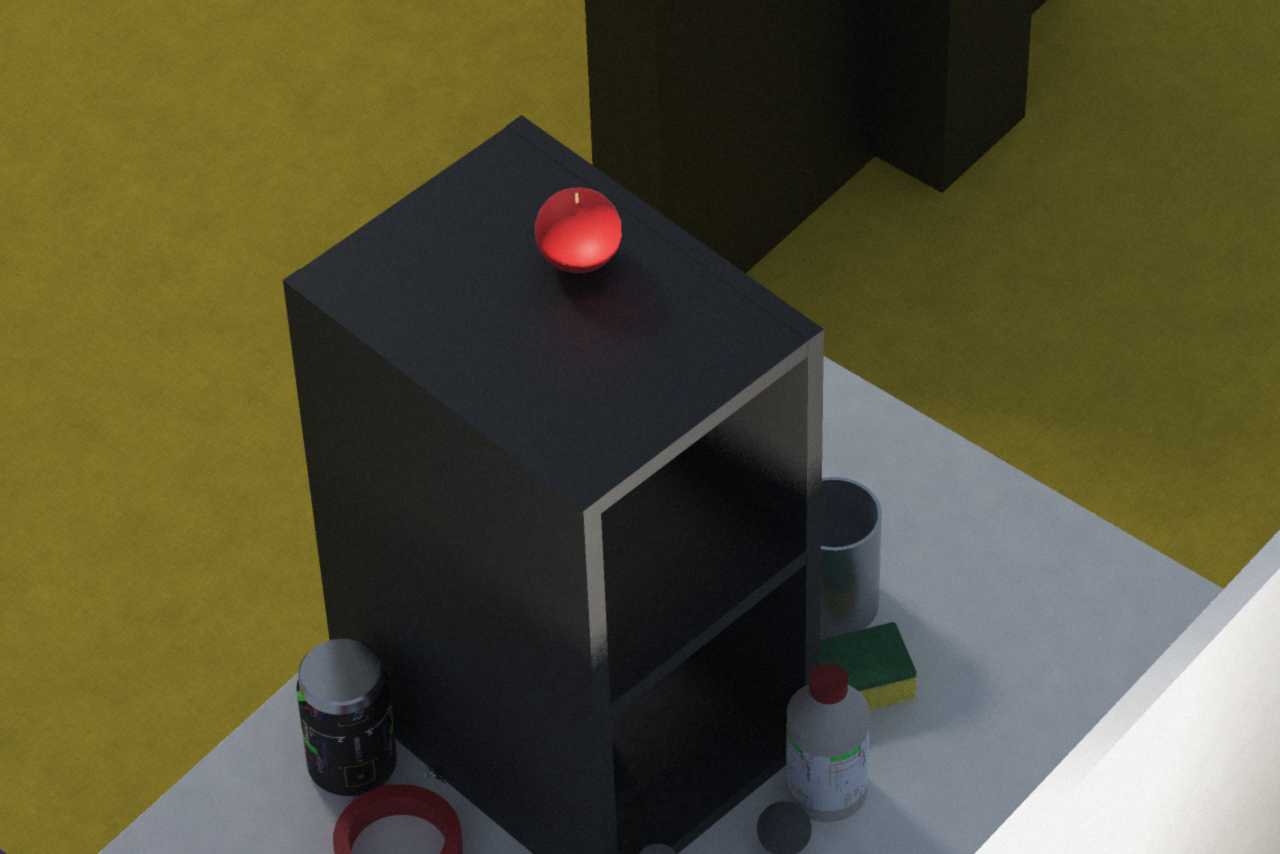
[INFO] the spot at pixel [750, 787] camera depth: 3.27 metres.
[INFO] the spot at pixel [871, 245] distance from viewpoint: 4.62 metres.
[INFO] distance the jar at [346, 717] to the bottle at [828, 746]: 0.37 metres.
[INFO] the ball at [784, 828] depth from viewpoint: 3.21 metres.
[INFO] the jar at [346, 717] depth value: 3.21 metres.
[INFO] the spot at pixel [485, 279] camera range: 2.99 metres.
